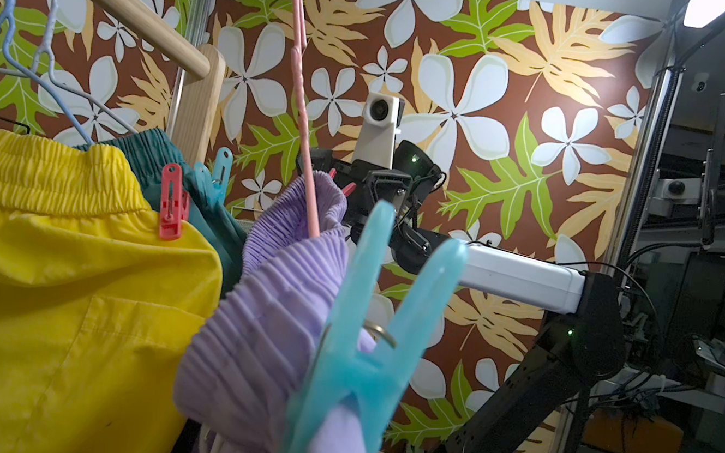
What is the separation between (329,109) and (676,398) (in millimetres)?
880

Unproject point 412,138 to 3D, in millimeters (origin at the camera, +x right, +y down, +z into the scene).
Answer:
(104, -179, 839)

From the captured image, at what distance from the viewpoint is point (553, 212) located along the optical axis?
79.8 cm

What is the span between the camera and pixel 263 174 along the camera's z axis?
884 mm

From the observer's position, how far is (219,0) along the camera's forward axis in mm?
931

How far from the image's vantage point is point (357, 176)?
1.343ft

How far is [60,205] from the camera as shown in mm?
216

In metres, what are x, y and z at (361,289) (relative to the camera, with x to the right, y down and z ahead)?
(-0.001, 0.014, 0.087)

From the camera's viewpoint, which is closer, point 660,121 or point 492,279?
point 492,279

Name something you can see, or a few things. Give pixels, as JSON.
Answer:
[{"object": "light blue clothespin", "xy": [365, 378]}]

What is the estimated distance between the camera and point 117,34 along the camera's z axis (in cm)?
70.9

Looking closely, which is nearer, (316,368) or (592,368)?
(316,368)

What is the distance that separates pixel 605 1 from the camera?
0.824m

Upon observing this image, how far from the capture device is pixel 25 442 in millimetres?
183

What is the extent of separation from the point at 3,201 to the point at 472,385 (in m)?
0.822

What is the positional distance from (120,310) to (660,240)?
902mm

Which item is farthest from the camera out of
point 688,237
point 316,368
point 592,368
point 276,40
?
point 276,40

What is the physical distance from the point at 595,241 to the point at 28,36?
1.060 meters
